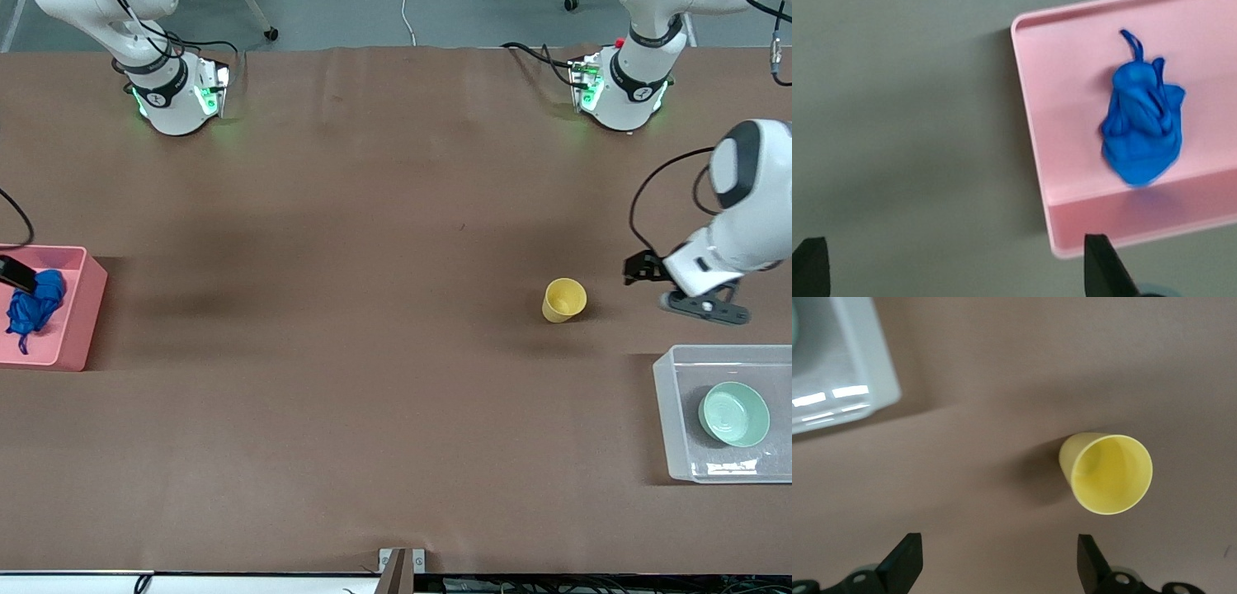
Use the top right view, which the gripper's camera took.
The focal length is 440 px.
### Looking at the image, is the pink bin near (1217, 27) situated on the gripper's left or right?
Right.

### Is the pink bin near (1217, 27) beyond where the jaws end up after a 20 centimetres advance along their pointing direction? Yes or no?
Yes.

